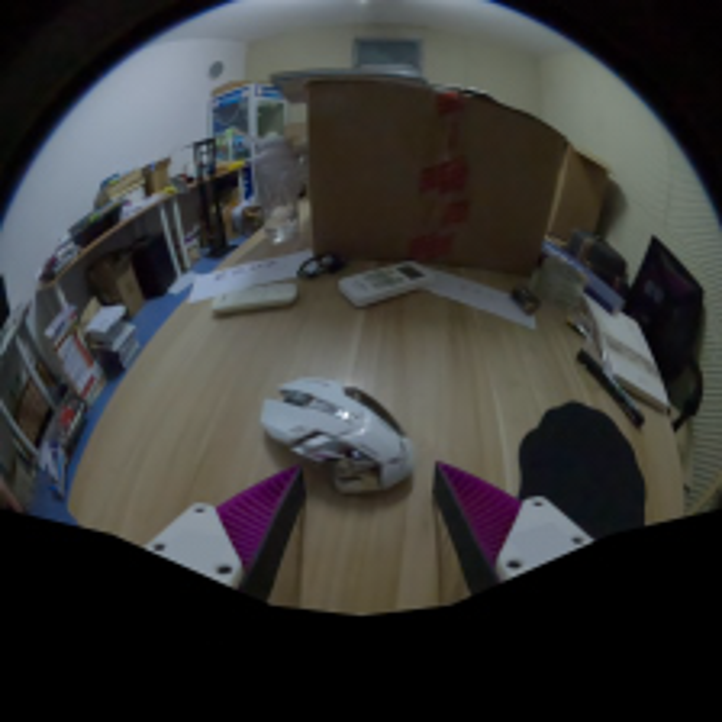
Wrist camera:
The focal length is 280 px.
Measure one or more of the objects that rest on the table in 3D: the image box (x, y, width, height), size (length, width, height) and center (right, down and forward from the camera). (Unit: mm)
- white computer mouse: [261, 377, 152, 116]; [119, 61, 42]; [-19, 54, 203] mm

